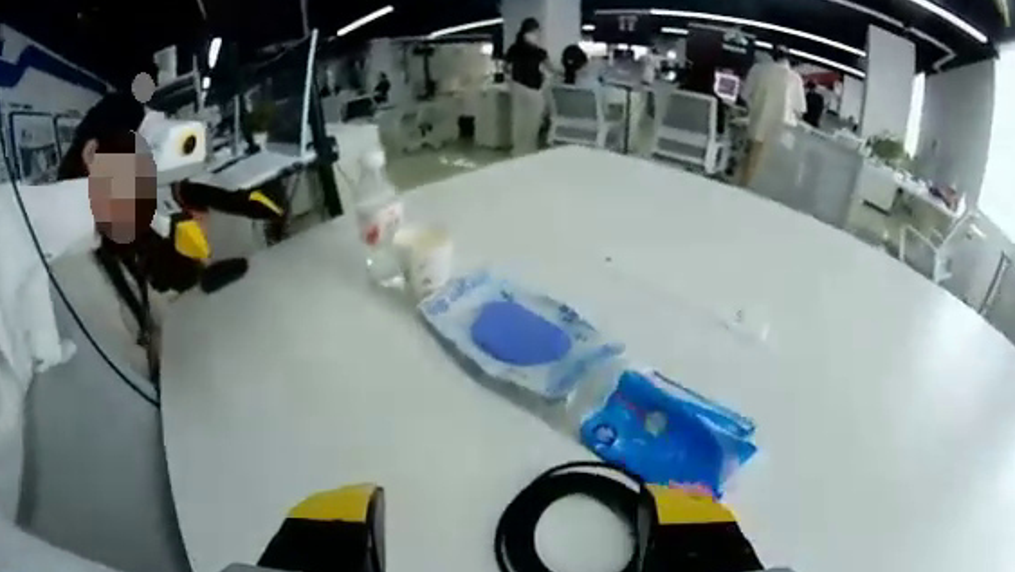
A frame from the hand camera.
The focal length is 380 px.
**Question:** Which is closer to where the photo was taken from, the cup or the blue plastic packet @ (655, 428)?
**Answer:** The blue plastic packet, it seems.

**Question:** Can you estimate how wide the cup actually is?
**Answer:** About 61 mm across.

